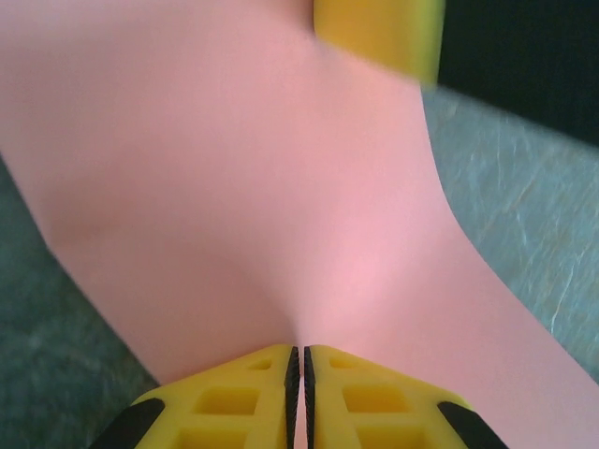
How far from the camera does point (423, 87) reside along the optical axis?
10.4cm

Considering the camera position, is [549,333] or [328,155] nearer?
[328,155]

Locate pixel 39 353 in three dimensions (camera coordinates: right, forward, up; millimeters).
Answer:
(-43, 61, -21)

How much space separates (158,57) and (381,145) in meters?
0.059

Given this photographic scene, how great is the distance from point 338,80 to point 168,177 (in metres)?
0.045

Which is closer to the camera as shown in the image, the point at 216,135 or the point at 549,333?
the point at 216,135

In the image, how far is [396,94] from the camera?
0.321 feet

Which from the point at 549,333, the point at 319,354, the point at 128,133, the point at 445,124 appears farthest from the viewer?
the point at 549,333

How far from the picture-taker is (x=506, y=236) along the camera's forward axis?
0.152 m

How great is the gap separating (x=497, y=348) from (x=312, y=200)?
13.9cm

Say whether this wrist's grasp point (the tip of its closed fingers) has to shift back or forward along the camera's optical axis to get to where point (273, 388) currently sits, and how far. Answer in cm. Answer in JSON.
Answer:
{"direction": "back", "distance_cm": 2.6}

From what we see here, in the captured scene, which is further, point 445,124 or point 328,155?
point 445,124

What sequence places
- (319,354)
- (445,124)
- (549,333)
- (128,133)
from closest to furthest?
1. (128,133)
2. (319,354)
3. (445,124)
4. (549,333)

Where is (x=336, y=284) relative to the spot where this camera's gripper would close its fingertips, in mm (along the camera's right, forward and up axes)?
(10, 6, 19)

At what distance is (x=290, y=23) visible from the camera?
0.248 feet

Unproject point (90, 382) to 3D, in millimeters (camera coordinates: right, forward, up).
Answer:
(-37, 66, -29)

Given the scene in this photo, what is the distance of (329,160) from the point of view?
3.50 inches

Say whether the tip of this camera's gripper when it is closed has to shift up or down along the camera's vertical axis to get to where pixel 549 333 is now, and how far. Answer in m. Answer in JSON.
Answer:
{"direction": "down", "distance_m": 0.027}

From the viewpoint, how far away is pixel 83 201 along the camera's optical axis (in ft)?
0.198

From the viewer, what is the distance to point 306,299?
0.094 meters

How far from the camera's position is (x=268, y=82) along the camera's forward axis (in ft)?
0.248

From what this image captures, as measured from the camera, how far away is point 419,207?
0.372 feet

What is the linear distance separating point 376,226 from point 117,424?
76mm

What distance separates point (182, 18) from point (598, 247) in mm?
273

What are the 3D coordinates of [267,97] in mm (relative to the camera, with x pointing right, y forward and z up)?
(-6, 76, 26)

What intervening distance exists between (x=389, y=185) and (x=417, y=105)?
0.024m

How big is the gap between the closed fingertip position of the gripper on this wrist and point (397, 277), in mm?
42
